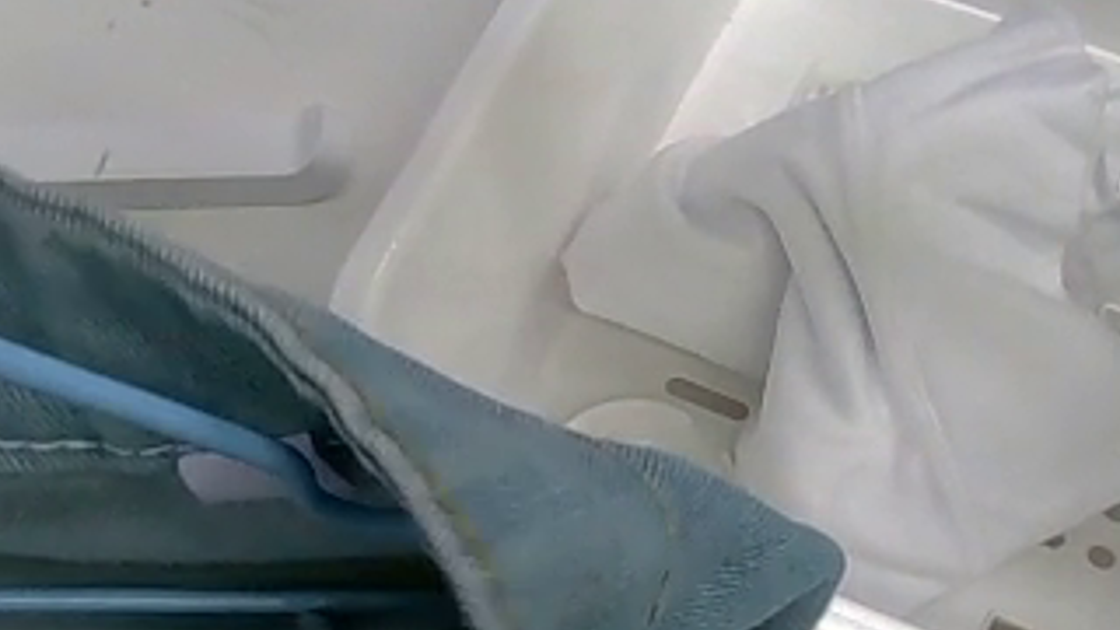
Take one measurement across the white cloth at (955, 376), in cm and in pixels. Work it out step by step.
Actual span ≈ 14.9 cm
Opposite edges: (813, 102), (1038, 537)
Span in pixels = √((1038 - 813)² + (537 - 102)²) = 490 px
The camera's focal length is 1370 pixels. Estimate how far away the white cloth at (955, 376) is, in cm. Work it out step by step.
Distance = focal length × actual span / span in pixels = 1370 × 14.9 / 490 = 41.7 cm
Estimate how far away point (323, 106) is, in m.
0.55
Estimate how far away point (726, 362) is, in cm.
44.1
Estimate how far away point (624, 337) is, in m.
0.49
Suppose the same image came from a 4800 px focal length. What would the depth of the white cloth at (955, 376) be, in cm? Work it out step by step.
Distance = focal length × actual span / span in pixels = 4800 × 14.9 / 490 = 146.0 cm
